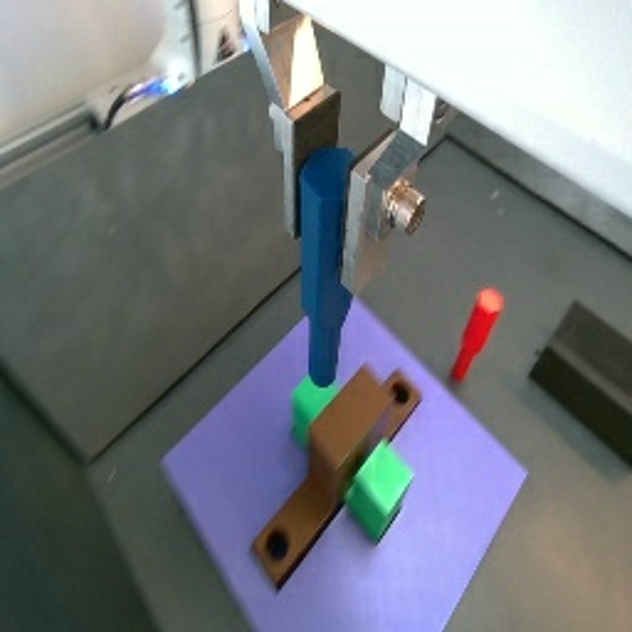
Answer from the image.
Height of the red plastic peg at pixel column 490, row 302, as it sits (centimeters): 10.0
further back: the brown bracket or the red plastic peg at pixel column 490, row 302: red plastic peg
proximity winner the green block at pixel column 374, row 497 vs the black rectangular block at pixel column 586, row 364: green block
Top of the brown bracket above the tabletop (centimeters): 13.3
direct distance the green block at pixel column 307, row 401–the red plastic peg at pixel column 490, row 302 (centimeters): 19.2
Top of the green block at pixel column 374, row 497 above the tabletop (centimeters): 10.8
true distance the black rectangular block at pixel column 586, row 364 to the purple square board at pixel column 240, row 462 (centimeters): 40.0
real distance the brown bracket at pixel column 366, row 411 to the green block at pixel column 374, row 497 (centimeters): 4.6
